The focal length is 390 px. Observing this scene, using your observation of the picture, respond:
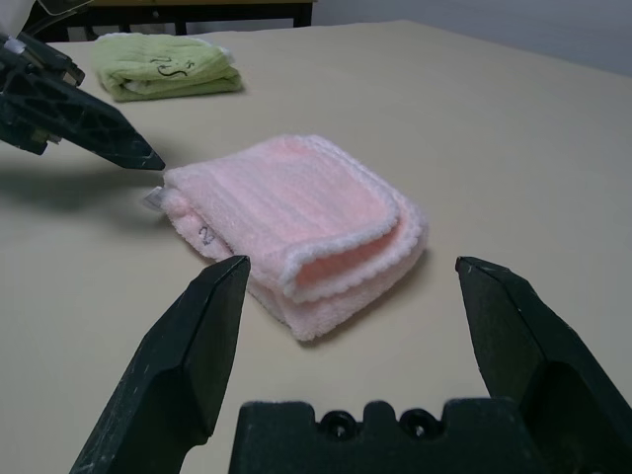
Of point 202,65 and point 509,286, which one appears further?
point 202,65

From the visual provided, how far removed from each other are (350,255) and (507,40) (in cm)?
108.9

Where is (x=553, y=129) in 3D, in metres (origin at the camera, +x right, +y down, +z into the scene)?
(0.327, -0.147, 0.516)

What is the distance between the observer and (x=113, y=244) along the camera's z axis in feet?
0.84

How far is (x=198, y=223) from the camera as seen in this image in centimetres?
25.8

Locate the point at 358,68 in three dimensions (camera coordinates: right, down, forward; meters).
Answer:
(0.084, -0.300, 0.680)

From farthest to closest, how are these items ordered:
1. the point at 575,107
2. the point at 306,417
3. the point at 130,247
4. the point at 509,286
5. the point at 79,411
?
the point at 575,107 > the point at 130,247 > the point at 79,411 > the point at 509,286 > the point at 306,417

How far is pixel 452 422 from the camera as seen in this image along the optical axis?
6.1 centimetres

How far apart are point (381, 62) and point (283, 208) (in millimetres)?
602

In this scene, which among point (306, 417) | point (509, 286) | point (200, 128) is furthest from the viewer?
point (200, 128)

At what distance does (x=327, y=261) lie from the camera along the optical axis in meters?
0.21

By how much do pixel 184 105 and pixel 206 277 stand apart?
0.43 metres

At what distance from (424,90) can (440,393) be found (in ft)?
1.76

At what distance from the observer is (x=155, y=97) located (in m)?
0.48

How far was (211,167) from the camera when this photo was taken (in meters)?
0.28

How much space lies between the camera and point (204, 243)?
0.828 feet

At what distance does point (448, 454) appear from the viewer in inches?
2.24

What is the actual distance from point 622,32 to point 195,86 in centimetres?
90.3

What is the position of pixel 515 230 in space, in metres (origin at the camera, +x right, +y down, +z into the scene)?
(0.165, -0.006, 0.311)

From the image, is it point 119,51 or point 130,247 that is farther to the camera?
point 119,51

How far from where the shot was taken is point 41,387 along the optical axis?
173 millimetres

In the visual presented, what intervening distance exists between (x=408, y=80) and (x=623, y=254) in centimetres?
45.3

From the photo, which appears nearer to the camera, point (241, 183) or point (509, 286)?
point (509, 286)
